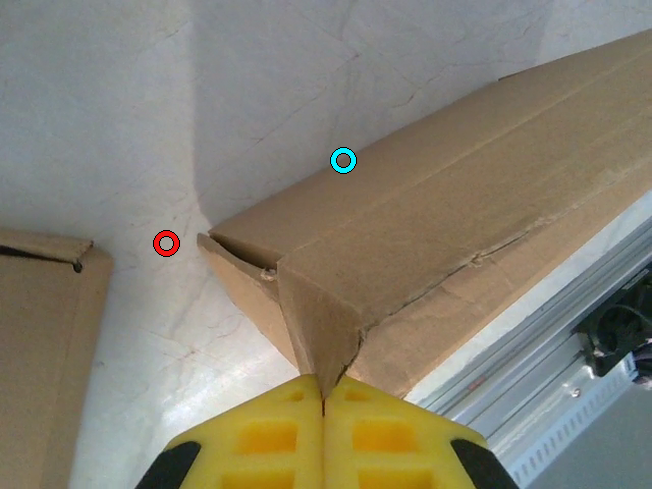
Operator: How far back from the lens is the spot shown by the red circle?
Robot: 25.0 cm.
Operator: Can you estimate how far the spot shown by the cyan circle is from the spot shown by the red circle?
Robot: 13.2 cm.
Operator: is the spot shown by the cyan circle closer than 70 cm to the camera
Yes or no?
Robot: Yes.
